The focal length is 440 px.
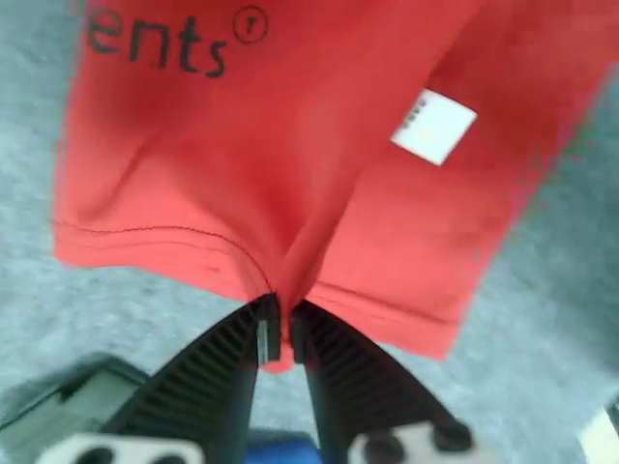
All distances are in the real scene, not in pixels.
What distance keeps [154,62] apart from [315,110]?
0.182 feet

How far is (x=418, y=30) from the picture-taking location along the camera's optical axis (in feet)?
0.476

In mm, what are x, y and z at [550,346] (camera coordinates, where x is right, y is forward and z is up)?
(116, 209, -54)

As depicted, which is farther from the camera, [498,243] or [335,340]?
[498,243]

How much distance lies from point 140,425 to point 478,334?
0.167 metres

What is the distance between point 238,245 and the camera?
164 mm

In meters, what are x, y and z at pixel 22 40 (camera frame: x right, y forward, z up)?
(-0.097, 0.148, 0.066)

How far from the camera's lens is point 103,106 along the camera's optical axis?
148mm

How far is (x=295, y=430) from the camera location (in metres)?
0.224

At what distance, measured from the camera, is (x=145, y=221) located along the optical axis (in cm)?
16.3

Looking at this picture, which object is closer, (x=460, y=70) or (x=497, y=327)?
(x=460, y=70)

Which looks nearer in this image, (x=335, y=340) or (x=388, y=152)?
(x=335, y=340)

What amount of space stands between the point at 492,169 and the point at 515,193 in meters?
0.016

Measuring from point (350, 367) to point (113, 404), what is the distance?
13.9cm

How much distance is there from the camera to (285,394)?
21.5 cm

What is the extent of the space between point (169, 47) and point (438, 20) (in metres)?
0.089

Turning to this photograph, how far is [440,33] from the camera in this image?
0.148 m

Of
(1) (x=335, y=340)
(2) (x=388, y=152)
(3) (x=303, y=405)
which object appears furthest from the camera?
(3) (x=303, y=405)

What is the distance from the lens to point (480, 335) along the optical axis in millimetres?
205

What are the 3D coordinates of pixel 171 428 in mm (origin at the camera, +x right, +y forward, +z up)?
(-25, 81, -36)

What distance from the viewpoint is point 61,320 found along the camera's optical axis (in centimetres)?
19.2

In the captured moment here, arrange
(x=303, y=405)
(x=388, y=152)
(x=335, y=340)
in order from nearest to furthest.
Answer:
(x=335, y=340)
(x=388, y=152)
(x=303, y=405)

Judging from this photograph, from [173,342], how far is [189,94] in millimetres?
111
